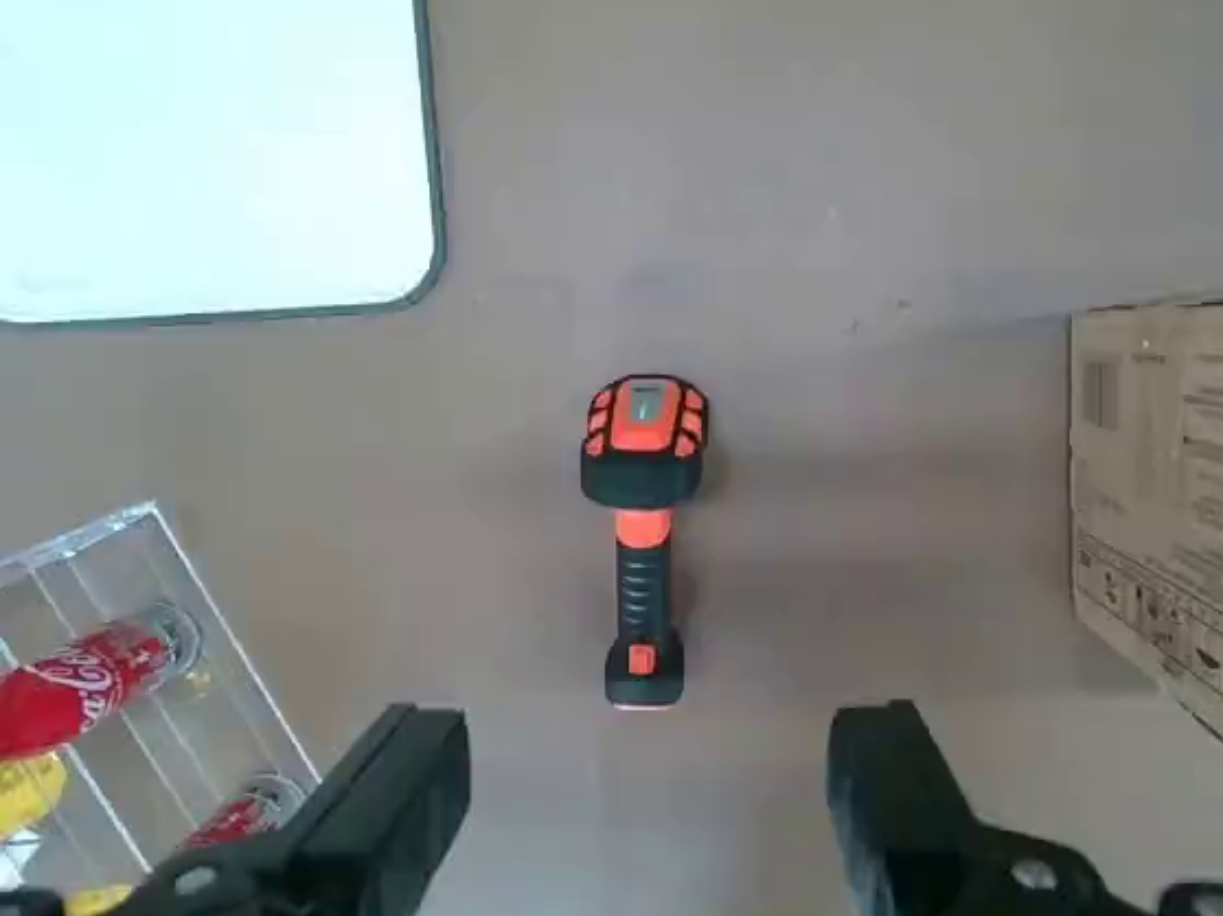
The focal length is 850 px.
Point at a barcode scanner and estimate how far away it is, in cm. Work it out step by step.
Position in the image: (645, 439)
Endpoints: (618, 707), (650, 375)
Size in the image = √((650 − 618)² + (707 − 375)²) = 334 px
Actual size ≈ 20.0 cm
Depth = focal length × actual size / size in the image = 850 × 20.0 / 334 = 50.9 cm
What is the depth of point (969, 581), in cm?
55.5
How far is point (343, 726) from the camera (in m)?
0.58
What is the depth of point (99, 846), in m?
0.59
